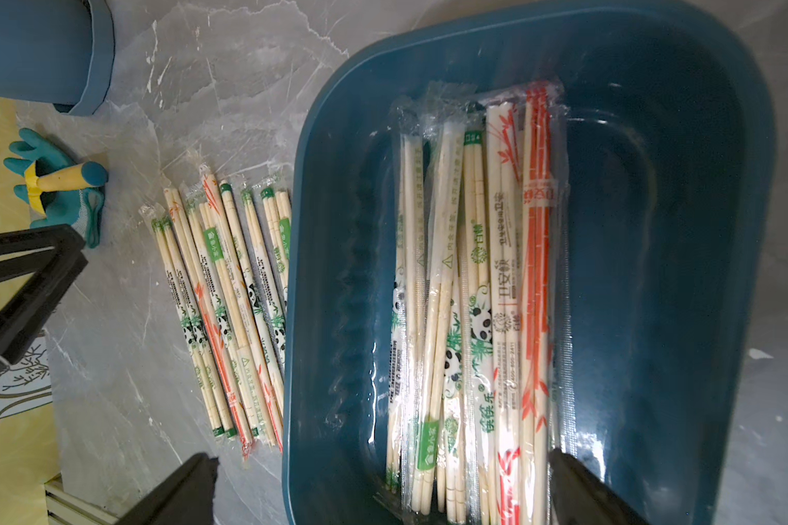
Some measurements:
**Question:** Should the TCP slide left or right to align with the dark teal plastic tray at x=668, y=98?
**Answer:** right

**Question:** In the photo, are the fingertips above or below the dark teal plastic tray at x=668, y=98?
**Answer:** below

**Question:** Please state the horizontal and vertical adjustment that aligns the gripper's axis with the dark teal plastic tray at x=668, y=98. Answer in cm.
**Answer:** right 10.6 centimetres and up 8.4 centimetres

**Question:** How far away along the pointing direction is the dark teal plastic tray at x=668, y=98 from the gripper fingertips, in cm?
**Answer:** 7.6 centimetres

